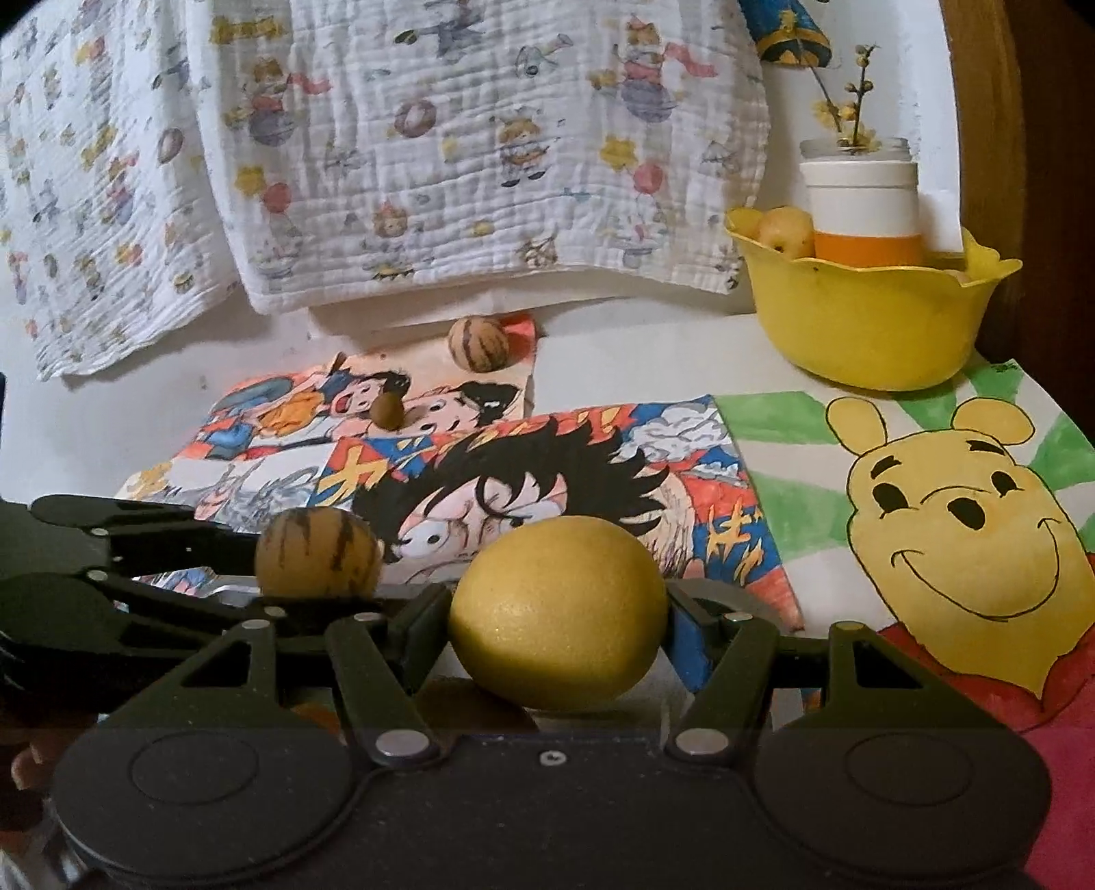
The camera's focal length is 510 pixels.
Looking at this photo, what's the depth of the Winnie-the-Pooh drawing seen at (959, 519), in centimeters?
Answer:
I'd say 19.6 centimeters.
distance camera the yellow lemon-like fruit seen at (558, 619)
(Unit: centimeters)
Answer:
I'd estimate 11.1 centimeters.
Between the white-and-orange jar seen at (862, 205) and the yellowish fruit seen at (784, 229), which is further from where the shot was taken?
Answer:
The farther one is the yellowish fruit.
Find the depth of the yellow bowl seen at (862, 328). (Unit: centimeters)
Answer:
The yellow bowl seen at (862, 328) sits about 25.0 centimeters away.
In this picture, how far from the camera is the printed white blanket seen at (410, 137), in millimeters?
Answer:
About 335 millimeters.
